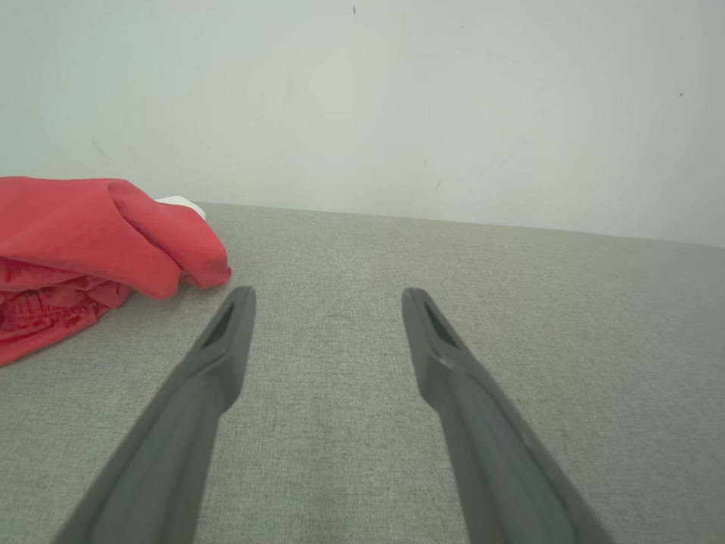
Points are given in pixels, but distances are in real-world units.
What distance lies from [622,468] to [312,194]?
57.4 cm

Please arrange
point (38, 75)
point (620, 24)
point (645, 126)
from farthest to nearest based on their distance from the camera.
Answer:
point (645, 126) > point (620, 24) > point (38, 75)

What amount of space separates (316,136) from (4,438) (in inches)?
22.57

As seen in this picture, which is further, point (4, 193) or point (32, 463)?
point (4, 193)

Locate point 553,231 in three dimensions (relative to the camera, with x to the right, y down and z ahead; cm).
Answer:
(26.1, -5.5, 53.8)

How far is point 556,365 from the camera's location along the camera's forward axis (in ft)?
0.917

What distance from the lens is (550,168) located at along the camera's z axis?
711 millimetres

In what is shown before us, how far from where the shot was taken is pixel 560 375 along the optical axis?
10.69 inches

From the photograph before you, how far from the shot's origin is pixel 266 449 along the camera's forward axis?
0.192 m

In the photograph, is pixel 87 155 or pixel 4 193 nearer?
pixel 4 193

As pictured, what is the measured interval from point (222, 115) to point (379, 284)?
0.449m

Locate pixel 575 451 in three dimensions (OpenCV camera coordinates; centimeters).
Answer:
(12.5, 10.6, 22.4)

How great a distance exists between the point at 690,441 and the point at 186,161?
2.306 feet

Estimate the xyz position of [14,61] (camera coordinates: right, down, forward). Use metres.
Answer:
(-0.545, -0.337, 0.503)

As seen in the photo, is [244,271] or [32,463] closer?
[32,463]

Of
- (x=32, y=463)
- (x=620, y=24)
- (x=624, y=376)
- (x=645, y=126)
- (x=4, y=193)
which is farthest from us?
(x=645, y=126)

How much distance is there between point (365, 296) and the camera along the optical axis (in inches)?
12.24

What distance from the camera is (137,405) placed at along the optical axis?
198 mm

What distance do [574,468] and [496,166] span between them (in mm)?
579

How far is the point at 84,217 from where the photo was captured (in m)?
0.199

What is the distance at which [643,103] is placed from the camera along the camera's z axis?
26.66 inches

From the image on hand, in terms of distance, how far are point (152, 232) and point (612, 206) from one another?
2.698 feet

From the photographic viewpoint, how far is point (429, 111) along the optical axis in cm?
63.4
